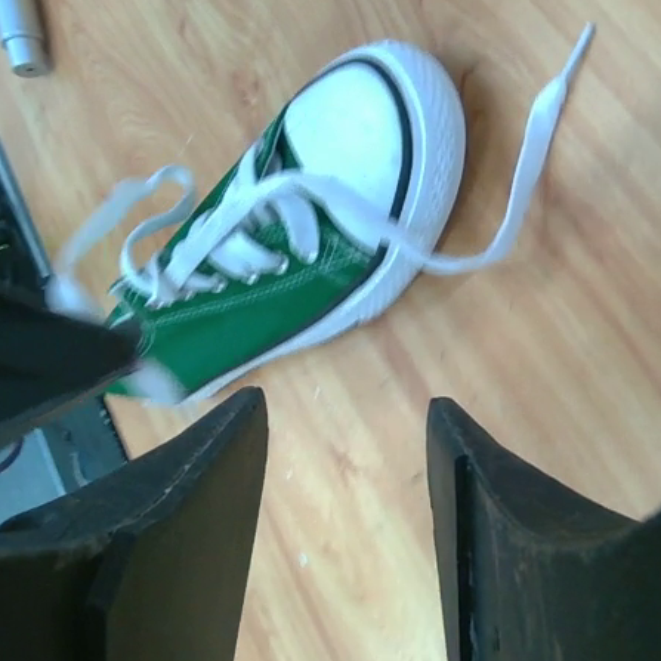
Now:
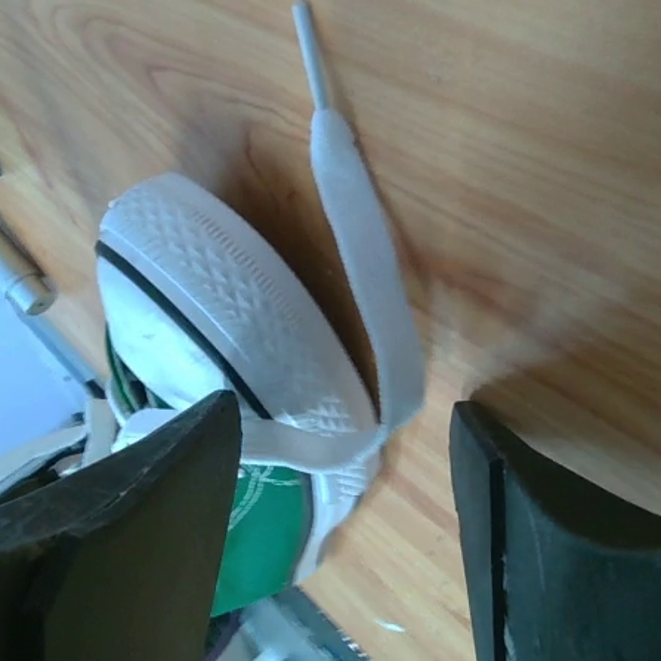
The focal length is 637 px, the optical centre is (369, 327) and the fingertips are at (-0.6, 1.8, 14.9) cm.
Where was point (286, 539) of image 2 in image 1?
[263, 337]
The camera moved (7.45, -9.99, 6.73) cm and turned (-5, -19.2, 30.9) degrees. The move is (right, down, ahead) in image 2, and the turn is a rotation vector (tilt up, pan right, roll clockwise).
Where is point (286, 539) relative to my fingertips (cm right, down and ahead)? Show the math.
In image 1: (263, 337)
Lens distortion: small
Corrected for the turn = (263, 337) rotated by (5, 19.2, -30.9) degrees = (474, 280)
Parallax in y = 280 - 539 = -259 px
Pixels from centre = 280 - 327 = -47 px
Depth = (focal length · move down - pixels from centre · move ahead) / parallax = (637 · (-9.99) - (-47) · 6.73) / (-259) = (-6363.63 - (-316.31)) / (-259) = -6047.32 / (-259) = 23.3 cm
Right of the camera = (x - centre x) · depth / focal length = (286 - 369) · 23.3 / 637 = -3.0 cm
Down from the camera = (y - centre y) · depth / focal length = (539 - 327) · 23.3 / 637 = 7.8 cm
Offset = (right, down, depth) - fingertips = (-3.0, 7.8, 23.3) - (-0.6, 1.8, 14.9) = (-2.4, 6.0, 8.4) cm
Would closing now pinch that exact spot? no
